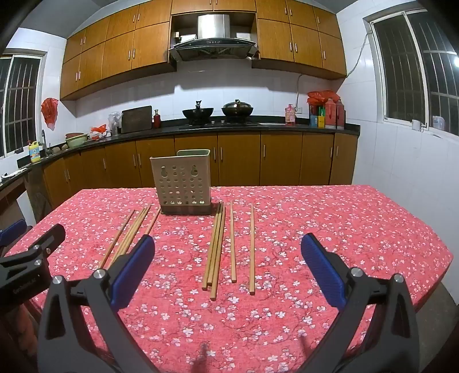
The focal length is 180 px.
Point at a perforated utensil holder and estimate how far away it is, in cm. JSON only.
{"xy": [182, 178], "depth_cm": 38.0}
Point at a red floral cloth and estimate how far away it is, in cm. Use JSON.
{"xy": [243, 333], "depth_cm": 15.4}
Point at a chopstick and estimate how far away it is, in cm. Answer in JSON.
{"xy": [128, 218], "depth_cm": 38.5}
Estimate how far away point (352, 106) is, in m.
1.53
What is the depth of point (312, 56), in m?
1.38
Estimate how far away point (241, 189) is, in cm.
55.4
